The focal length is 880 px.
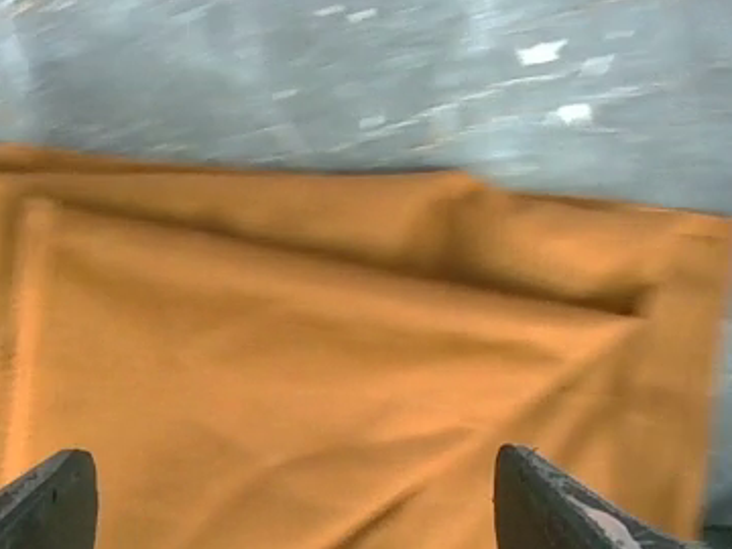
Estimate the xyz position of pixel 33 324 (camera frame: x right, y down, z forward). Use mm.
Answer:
(-103, 15, 264)

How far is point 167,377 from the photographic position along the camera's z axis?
0.282 m

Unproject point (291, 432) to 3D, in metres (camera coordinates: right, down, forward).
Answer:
(-0.026, 0.054, 0.294)

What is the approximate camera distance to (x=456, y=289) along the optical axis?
303 mm

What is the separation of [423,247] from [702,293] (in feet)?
0.403

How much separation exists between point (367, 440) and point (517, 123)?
0.121m

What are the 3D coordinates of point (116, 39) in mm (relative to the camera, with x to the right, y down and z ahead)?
(-74, -69, 261)

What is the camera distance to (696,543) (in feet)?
1.205

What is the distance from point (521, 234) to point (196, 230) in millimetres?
112

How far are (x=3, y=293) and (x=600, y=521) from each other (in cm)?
20.8

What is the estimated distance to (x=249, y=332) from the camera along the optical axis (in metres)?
0.288

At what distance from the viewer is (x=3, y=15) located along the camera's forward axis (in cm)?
24.9

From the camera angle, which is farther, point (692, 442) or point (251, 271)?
point (692, 442)

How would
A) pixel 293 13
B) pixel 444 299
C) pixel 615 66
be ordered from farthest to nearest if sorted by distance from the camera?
pixel 615 66, pixel 444 299, pixel 293 13

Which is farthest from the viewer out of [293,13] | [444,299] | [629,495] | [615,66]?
[629,495]

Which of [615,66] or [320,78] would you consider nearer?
[320,78]

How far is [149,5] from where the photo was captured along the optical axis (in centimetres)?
26.3

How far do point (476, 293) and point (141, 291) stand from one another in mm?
113

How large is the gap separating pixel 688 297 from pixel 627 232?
41 mm

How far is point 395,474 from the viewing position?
1.003 ft

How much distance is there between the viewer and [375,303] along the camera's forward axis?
294mm

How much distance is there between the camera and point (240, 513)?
29.6 cm

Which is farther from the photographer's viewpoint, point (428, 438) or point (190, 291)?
point (428, 438)
